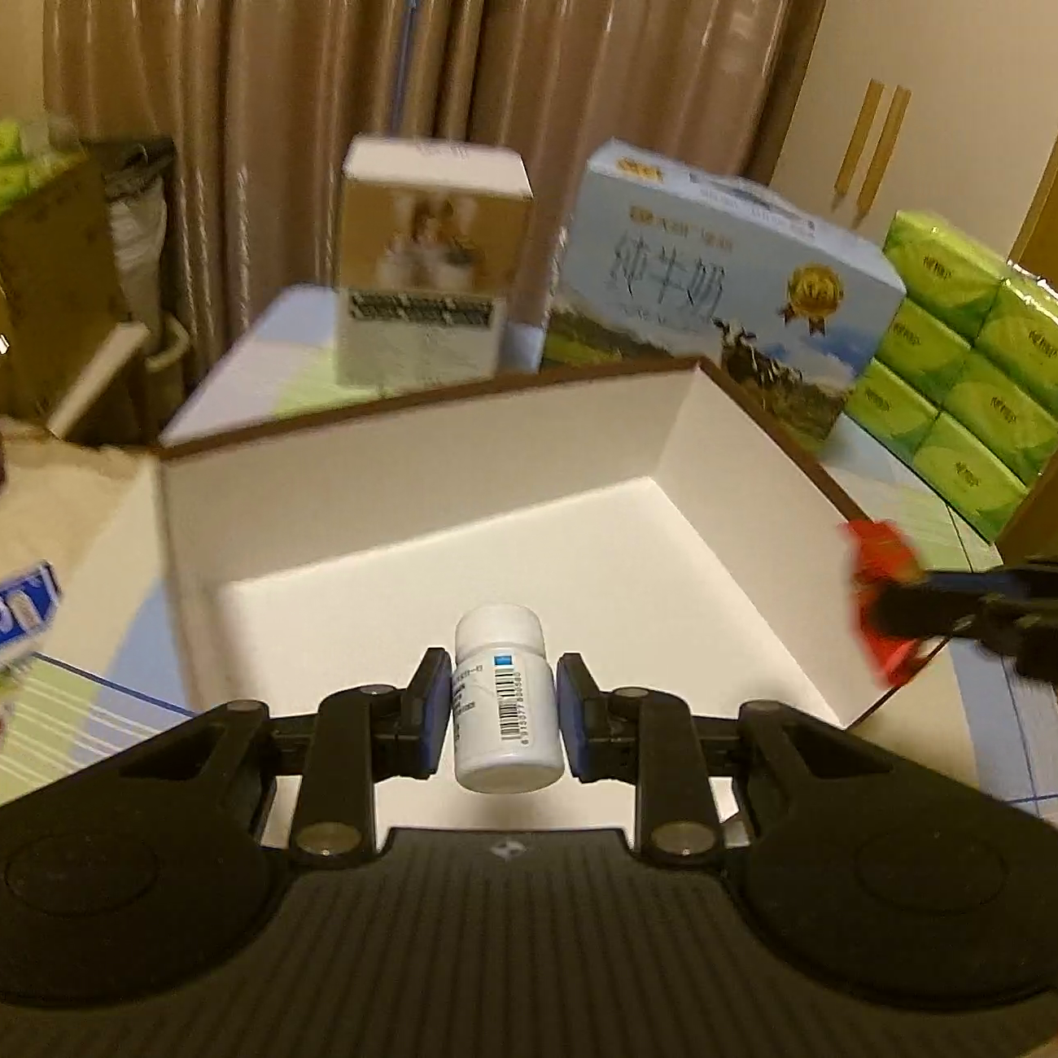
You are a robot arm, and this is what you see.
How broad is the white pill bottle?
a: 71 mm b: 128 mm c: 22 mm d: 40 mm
c: 22 mm
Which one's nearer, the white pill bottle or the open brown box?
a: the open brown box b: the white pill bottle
b: the white pill bottle
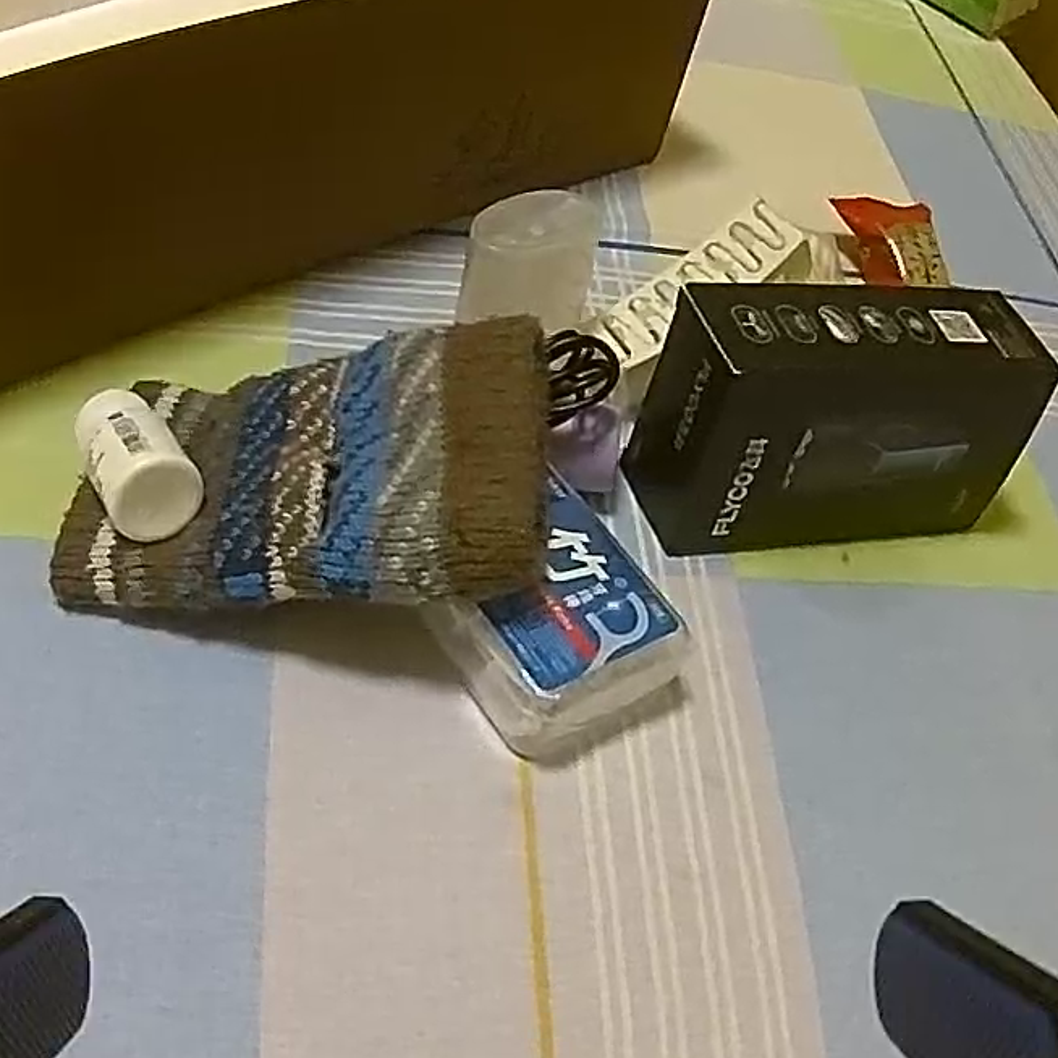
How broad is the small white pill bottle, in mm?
27 mm
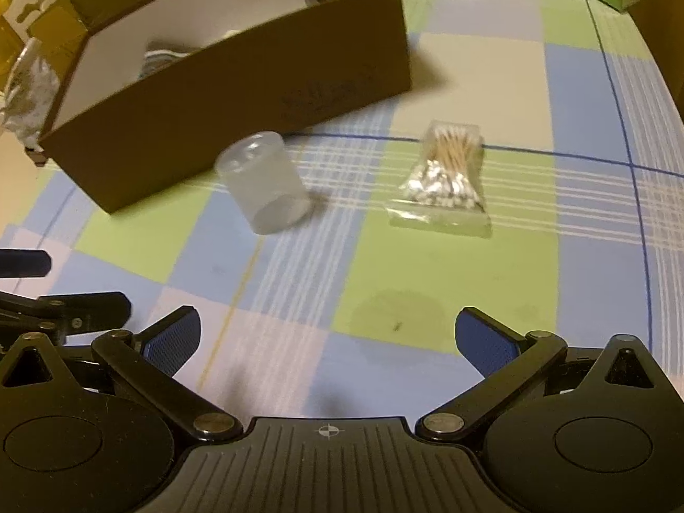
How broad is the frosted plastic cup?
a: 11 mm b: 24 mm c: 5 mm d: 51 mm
d: 51 mm
